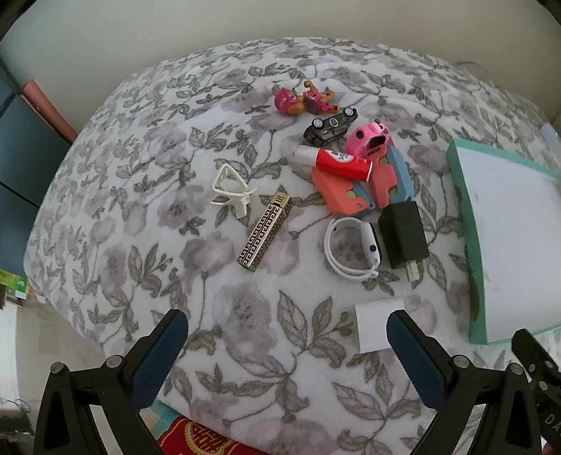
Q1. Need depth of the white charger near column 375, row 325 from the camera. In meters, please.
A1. 0.160

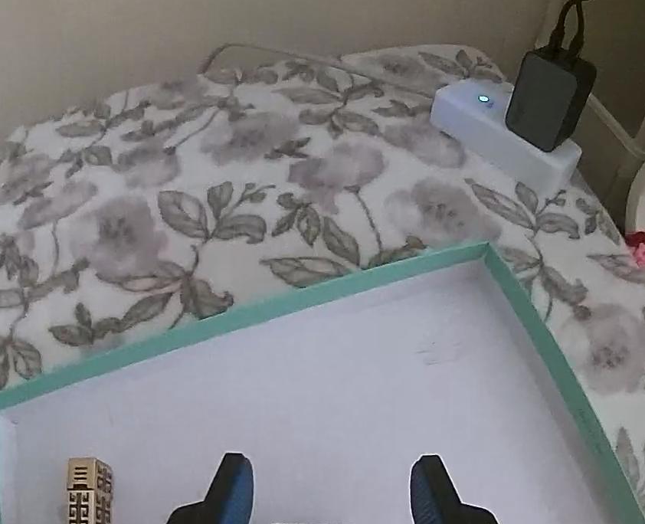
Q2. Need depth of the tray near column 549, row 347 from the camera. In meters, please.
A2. 0.209

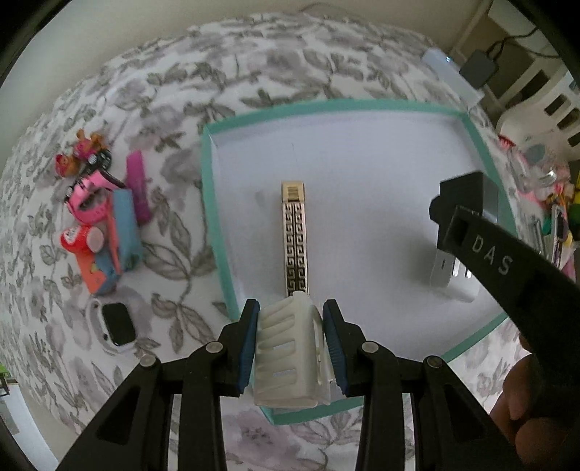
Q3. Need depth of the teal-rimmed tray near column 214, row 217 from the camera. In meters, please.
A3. 0.141

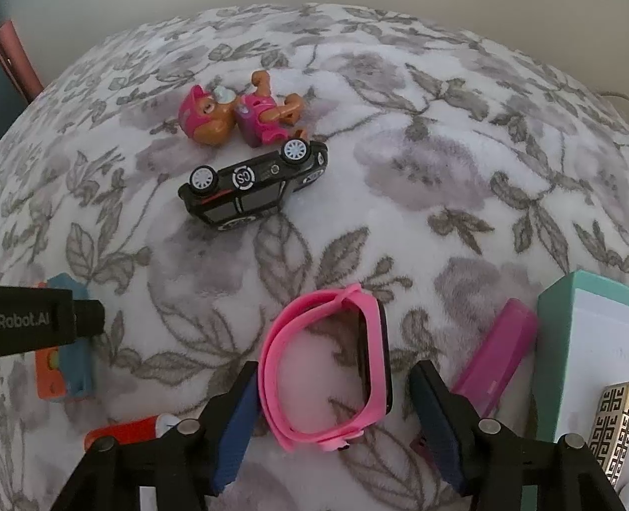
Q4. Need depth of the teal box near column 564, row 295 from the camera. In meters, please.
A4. 0.094

